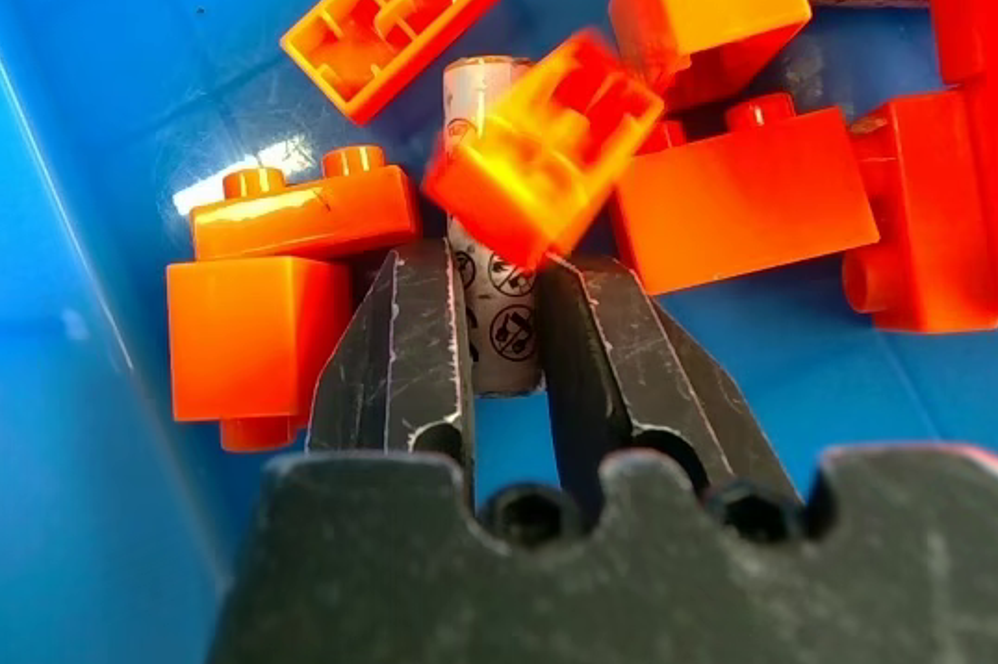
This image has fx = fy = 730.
quick one: in the image, would the small orange brick at pixel column 546, row 149 go down or up to get to the silver-grey battery?
down
Based on the photo, is the small orange brick at pixel column 546, row 149 narrow enough to grip with fingers that open to 40 millimeters? Reply YES or NO.
YES
